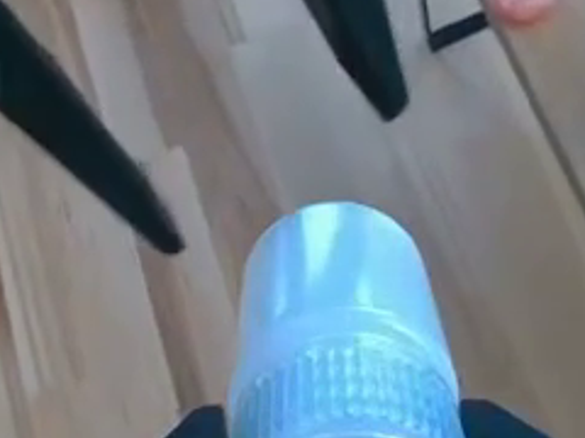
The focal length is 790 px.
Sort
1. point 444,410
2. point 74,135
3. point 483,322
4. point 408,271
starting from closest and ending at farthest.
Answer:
point 444,410 → point 408,271 → point 74,135 → point 483,322

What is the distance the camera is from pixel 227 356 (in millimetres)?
421

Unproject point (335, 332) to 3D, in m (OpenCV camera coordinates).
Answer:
(0.005, 0.015, 0.100)

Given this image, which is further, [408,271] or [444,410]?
[408,271]

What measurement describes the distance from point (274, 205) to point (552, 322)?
16.0cm

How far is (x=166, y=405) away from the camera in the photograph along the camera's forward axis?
16.53 inches

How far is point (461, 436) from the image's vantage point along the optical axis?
9.3 centimetres

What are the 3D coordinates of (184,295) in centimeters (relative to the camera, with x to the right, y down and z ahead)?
(-6.1, 4.3, 43.9)

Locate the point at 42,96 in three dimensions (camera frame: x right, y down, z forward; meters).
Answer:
(-0.045, -0.022, 0.144)

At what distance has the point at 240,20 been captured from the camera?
49.1 centimetres

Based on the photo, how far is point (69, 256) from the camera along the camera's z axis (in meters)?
0.464

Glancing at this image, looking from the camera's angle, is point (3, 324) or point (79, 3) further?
point (79, 3)

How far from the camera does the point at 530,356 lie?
385mm

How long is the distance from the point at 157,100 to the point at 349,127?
0.121 metres

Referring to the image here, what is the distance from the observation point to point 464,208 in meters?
0.418

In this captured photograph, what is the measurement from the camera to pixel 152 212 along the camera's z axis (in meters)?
0.161

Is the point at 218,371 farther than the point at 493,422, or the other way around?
the point at 218,371

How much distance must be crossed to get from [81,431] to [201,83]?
0.216m

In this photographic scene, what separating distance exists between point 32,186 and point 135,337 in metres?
0.123

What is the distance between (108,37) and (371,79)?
0.400 meters

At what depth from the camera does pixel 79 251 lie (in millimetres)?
464

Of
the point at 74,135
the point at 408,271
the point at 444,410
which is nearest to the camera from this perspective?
the point at 444,410
